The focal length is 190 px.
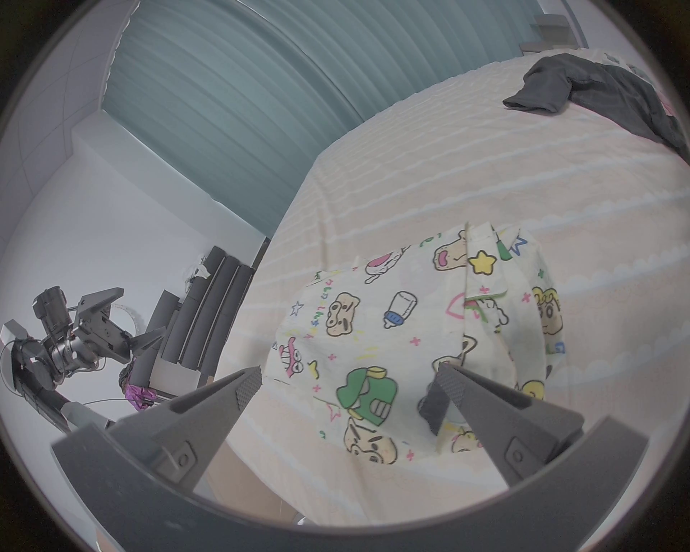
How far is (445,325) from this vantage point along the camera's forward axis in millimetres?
125

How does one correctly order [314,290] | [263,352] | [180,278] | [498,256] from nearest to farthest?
1. [498,256]
2. [314,290]
3. [263,352]
4. [180,278]

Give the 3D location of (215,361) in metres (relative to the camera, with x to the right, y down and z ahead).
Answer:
(-1.193, 0.781, 1.405)

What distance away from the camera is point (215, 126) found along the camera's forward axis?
3.515ft

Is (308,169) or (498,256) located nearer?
(498,256)

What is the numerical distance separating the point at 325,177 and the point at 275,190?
1.237m

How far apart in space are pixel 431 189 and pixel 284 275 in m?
0.374

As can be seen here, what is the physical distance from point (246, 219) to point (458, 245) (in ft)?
7.487

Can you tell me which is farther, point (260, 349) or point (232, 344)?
point (232, 344)

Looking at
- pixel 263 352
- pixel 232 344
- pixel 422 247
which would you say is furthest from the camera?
pixel 232 344

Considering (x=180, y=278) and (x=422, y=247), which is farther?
(x=180, y=278)

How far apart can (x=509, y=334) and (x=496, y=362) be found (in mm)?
28

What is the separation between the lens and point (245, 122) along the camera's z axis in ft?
3.574

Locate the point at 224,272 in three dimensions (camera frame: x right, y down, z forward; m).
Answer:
(-1.227, -0.037, 1.702)

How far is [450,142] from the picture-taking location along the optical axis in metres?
0.307

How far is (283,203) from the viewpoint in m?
1.802

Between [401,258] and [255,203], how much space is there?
203.5 cm

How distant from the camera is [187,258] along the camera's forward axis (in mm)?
1507

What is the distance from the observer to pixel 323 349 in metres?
0.177

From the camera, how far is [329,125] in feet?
3.688

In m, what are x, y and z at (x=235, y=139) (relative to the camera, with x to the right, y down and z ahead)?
(-0.921, -1.154, 1.198)

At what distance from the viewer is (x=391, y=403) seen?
0.108 meters

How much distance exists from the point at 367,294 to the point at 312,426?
177 mm
